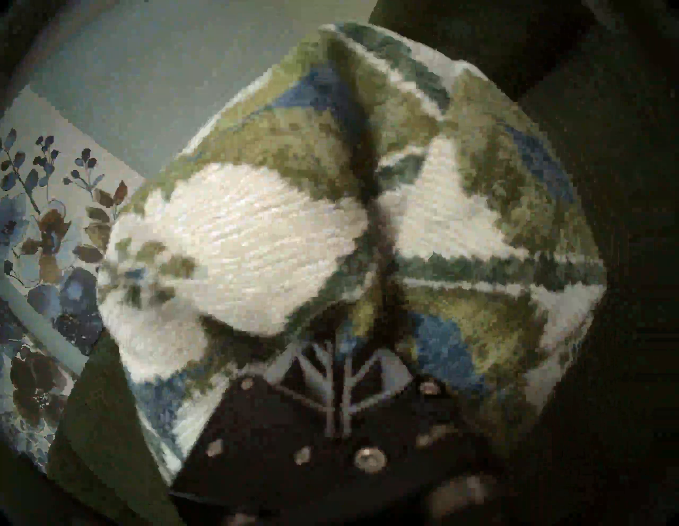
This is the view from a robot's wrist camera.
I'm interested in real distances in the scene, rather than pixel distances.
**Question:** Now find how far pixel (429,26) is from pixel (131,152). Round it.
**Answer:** ~109cm

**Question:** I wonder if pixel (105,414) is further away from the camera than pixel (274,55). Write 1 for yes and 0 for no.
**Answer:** 0

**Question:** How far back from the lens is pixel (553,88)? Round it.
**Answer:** ~23cm

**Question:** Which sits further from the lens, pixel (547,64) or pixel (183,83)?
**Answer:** Pixel (183,83)

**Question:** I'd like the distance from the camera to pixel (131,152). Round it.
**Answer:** ~85cm

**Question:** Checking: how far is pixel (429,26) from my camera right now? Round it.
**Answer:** ~27cm

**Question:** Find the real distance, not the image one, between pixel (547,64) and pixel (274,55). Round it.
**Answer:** ~139cm

